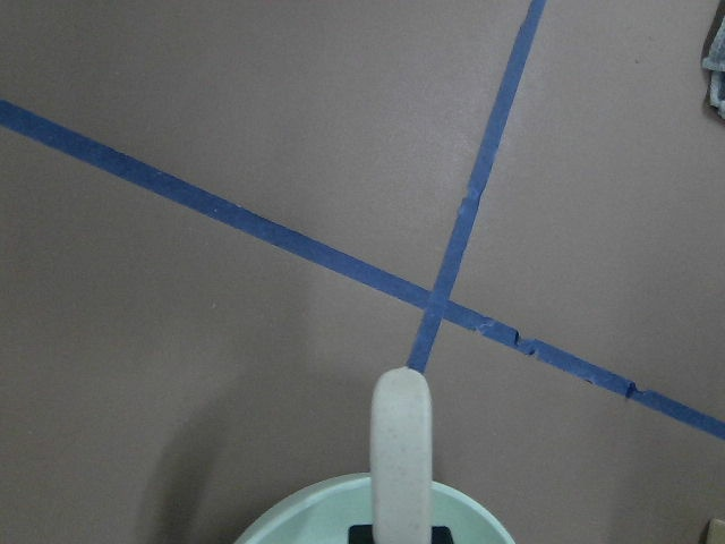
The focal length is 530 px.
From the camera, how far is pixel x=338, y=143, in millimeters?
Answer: Looks like 251 millimeters.
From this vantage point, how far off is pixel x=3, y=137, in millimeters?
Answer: Estimated at 209 millimeters.
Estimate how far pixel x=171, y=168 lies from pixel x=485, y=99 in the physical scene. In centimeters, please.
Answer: Somewhere around 16.3 centimeters.
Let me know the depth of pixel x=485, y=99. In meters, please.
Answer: Pixel x=485, y=99 sits about 0.279 meters away.
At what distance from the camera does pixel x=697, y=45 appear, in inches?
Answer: 13.0 inches from the camera.
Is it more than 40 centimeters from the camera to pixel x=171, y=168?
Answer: No.
